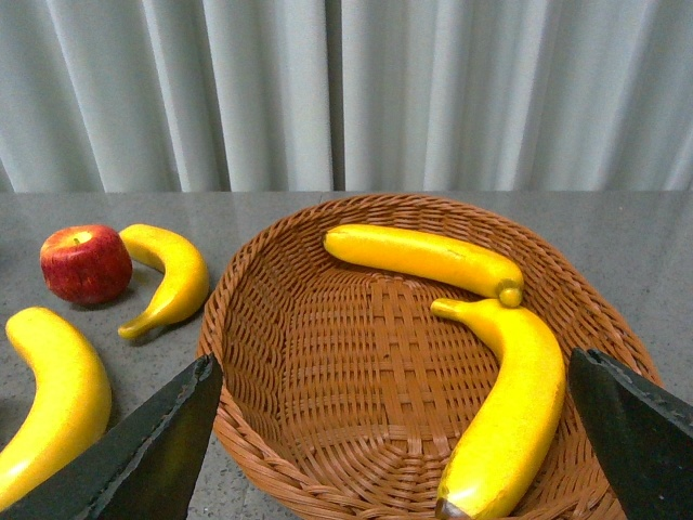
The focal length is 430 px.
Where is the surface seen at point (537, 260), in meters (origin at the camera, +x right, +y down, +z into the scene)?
(0.149, -0.004, 0.337)

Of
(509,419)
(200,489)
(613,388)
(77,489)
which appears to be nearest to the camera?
(77,489)

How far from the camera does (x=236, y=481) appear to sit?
24.2cm

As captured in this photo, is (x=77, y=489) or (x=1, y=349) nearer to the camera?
(x=77, y=489)

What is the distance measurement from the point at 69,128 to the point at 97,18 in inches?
7.04

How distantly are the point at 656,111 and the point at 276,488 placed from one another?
2.304ft

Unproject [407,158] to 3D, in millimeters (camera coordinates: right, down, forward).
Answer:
(92, -162, 657)

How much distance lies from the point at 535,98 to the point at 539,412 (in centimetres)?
49.0

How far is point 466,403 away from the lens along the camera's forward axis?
27.6 cm

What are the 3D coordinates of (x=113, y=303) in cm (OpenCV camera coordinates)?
(-21.4, 3.5, 39.3)

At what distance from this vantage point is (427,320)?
1.150 ft

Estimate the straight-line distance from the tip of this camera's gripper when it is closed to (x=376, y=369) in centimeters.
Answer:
21.0

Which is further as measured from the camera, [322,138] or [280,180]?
[280,180]

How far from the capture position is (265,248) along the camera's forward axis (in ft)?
1.168

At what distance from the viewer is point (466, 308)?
0.332m

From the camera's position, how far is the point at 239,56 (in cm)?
56.9

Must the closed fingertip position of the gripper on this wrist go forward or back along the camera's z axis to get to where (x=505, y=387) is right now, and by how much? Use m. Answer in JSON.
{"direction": "forward", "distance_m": 0.137}

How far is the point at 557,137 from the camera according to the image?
2.053 feet

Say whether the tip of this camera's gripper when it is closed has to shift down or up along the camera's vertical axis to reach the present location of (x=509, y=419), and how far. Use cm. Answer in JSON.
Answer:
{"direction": "down", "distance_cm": 5.5}

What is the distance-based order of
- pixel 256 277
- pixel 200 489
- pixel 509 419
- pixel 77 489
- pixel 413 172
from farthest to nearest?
pixel 413 172
pixel 256 277
pixel 200 489
pixel 509 419
pixel 77 489

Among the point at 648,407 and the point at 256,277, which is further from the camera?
the point at 256,277

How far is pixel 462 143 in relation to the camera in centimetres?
63.6

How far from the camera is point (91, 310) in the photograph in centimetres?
38.5

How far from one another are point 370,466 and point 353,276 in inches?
7.68

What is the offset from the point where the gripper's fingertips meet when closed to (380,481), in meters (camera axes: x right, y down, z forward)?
(0.010, 0.094, 0.130)

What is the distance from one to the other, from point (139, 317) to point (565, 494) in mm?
310

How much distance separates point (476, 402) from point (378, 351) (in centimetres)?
7.8
